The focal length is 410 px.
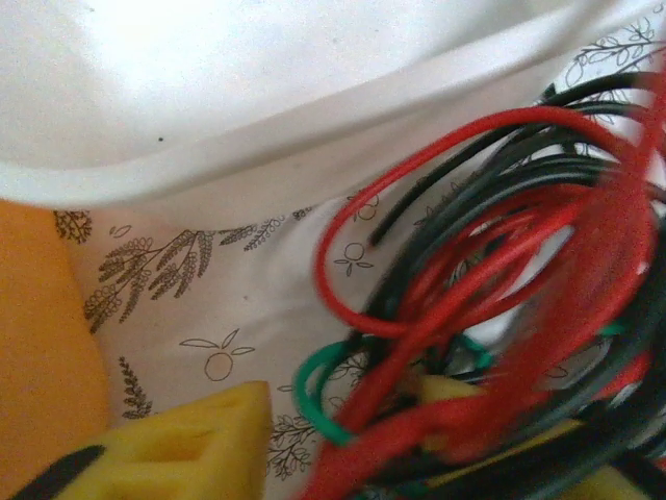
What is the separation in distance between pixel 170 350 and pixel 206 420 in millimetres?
54

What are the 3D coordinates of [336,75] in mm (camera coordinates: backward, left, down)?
(-132, 0, -57)

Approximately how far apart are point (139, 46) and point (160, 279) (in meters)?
0.08

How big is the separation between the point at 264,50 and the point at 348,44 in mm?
28

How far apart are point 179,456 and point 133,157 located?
0.10 metres

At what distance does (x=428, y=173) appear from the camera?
0.12 m

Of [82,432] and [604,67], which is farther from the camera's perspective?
[604,67]

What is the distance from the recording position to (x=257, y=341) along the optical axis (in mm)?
119

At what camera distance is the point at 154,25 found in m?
0.14

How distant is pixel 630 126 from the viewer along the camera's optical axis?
0.395ft

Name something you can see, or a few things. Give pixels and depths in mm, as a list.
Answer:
- white tray [260,94]: 133 mm

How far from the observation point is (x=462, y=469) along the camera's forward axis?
0.06 m

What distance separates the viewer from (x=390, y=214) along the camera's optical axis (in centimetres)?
12.1

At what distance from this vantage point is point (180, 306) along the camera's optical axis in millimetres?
123

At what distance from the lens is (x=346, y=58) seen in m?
0.13

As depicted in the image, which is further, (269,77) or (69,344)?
(269,77)

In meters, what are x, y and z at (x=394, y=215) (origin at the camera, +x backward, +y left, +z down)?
(-0.121, -0.017, -0.011)
